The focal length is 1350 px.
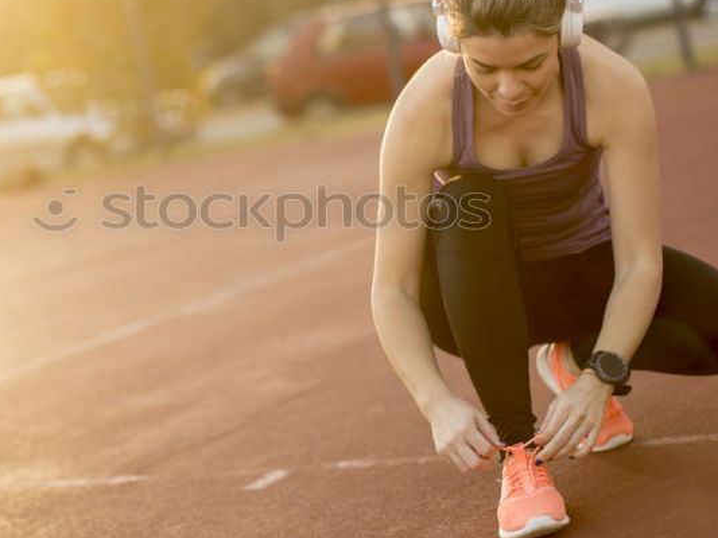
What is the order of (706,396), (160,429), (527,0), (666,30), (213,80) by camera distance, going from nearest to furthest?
1. (527,0)
2. (706,396)
3. (160,429)
4. (666,30)
5. (213,80)

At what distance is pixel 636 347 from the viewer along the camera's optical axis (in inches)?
140

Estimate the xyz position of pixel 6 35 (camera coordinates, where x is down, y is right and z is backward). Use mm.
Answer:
(-8006, -12086, -45299)

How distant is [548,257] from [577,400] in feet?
1.84

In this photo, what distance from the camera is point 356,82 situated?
67.8 ft

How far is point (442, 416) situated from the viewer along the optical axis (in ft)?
11.2

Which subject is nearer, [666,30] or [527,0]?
[527,0]

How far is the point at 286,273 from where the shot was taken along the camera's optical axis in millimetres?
8810

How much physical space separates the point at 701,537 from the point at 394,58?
49.0 feet

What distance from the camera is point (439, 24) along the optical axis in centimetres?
337

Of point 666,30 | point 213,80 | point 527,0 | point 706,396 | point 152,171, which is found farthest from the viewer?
point 213,80

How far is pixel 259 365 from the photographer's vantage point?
6.39 meters

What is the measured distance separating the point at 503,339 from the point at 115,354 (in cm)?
414

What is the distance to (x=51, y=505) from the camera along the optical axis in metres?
4.75

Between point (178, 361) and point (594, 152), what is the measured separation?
3602mm

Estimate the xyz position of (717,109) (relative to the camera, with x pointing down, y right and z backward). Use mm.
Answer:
(-1495, 3335, -12818)

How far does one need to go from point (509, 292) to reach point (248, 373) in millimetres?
2895

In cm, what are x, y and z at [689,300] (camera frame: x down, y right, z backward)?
(8, 87, -365)

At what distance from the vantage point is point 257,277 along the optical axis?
352 inches

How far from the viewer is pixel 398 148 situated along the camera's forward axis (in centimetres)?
352

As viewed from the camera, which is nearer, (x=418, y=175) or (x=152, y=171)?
(x=418, y=175)

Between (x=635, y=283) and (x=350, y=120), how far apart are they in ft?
53.5

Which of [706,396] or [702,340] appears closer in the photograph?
[702,340]
